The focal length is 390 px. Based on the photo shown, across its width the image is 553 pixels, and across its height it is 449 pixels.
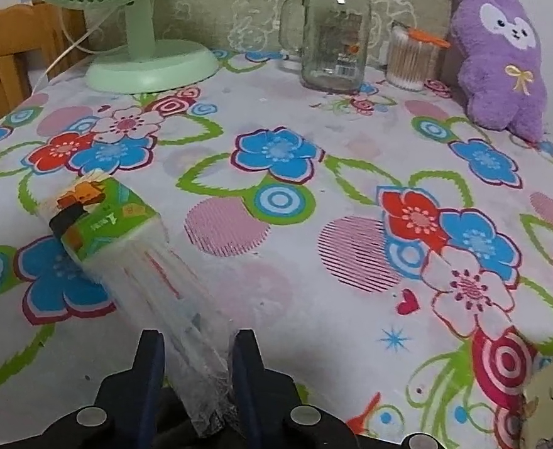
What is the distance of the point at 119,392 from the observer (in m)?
0.082

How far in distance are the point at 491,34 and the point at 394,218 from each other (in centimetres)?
32.7

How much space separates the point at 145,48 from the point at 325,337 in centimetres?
40.5

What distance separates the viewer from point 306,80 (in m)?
0.430

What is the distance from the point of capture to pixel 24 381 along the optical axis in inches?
5.77

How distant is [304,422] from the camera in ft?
0.248

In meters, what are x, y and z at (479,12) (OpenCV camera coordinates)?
(0.275, -0.268, 0.396)

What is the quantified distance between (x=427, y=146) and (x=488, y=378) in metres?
0.241

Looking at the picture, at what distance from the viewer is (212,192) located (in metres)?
0.269

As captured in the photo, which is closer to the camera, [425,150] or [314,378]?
[314,378]

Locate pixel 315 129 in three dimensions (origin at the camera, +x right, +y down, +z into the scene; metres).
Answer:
(0.038, -0.089, 0.355)

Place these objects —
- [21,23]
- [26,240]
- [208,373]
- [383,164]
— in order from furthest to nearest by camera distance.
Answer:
[21,23]
[383,164]
[26,240]
[208,373]

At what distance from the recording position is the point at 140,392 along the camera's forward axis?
0.269 feet

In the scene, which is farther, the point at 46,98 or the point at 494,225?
the point at 46,98

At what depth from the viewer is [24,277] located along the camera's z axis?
193mm

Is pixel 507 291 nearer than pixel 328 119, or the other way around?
pixel 507 291

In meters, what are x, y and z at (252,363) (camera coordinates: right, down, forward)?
(-0.006, 0.038, 0.100)

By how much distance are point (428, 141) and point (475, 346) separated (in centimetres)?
23.1

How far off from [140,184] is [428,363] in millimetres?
225

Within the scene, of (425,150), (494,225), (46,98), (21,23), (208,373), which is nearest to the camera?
(208,373)

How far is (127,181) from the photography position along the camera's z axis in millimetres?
273

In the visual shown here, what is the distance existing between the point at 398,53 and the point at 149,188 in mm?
371

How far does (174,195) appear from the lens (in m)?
0.263
